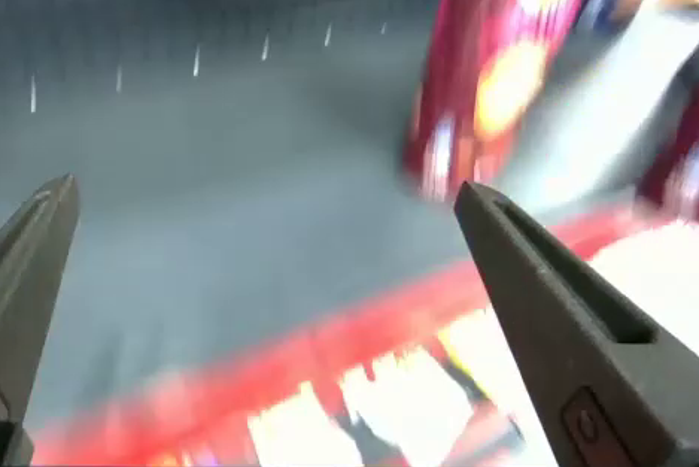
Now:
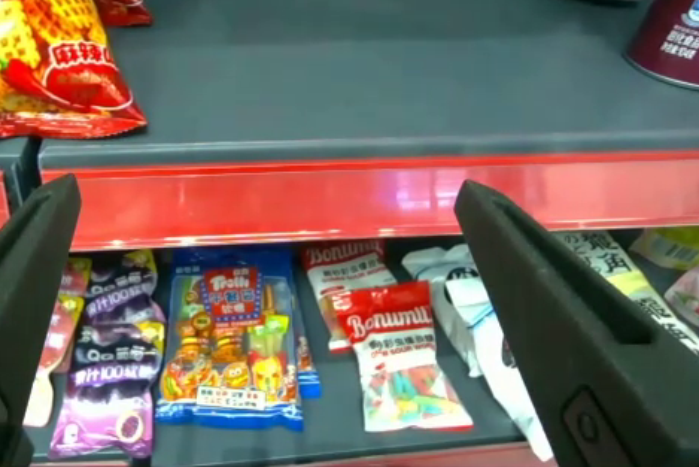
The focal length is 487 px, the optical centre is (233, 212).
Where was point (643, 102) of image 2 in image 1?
[419, 224]
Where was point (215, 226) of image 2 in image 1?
out of view
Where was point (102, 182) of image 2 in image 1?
out of view
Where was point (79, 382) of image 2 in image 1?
out of view
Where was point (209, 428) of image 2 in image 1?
out of view
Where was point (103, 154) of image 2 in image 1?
out of view
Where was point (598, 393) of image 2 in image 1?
on the gripper
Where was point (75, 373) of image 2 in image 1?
out of view
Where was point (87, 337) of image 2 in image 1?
out of view
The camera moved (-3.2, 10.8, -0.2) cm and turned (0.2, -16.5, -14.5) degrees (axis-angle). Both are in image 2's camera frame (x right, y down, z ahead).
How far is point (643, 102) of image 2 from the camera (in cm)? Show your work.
In image 1: (419, 224)
Lens distortion: small
Corrected for the turn = (419, 224) rotated by (-0.2, 16.5, 14.5) degrees = (592, 302)
Disparity in y = 302 - 102 = 200 px
Pixels from centre = 302 - 212 = 90 px
Depth = (focal length × move down - pixels from centre × move ahead) / disparity = (487 × 10.8 - 90 × (-0.2)) / 200 = (5259.6 - (-18)) / 200 = 5277.6 / 200 = 26.4 cm
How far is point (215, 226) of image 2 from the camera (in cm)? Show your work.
In image 1: out of view, so can't triangulate
Depth ≈ 23.0 cm
